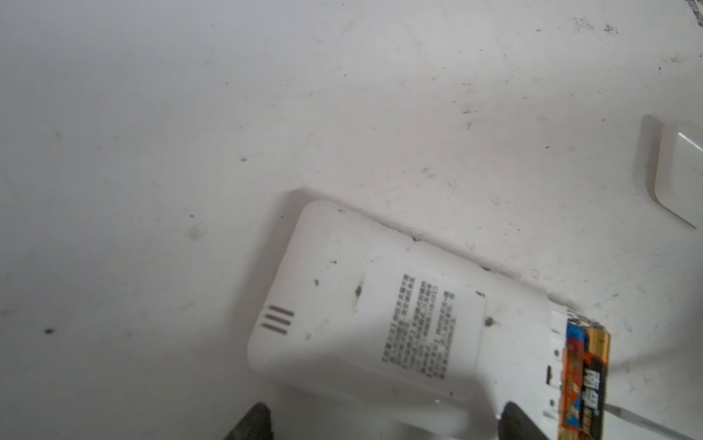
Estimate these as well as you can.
<question>how far away is the surface at <85, 92> from the camera in this shot
(in millimeters)</question>
<answer>123 millimetres</answer>
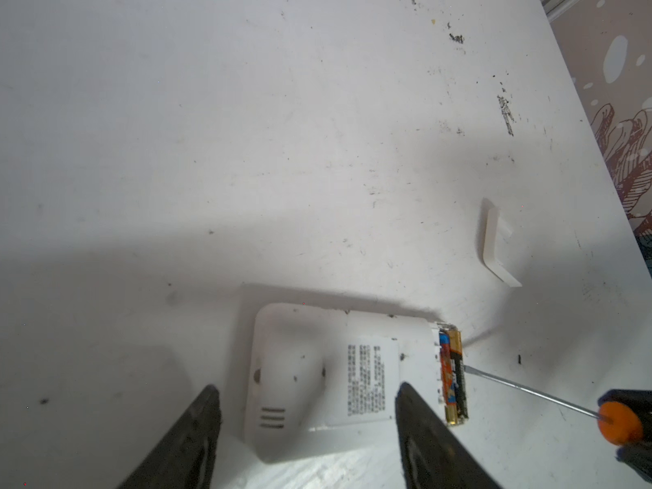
<question>how far away is the surface at <458, 122> from the camera in this shot
(in millimeters)</question>
<answer>250 millimetres</answer>
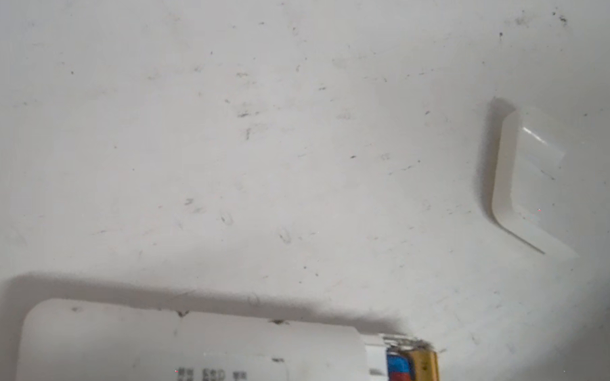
<question>how far away is the surface at <183, 294> from the camera in this shot
(in millimeters)</question>
<answer>125 millimetres</answer>
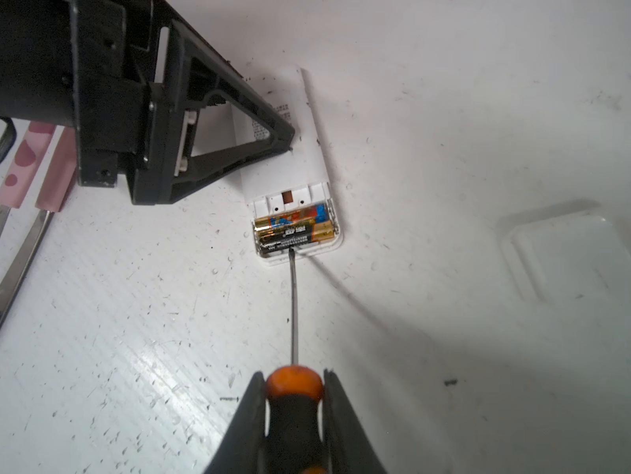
<question>how far away is the surface at <258, 401> from the camera in this shot
(in millimeters)</question>
<answer>77 millimetres</answer>
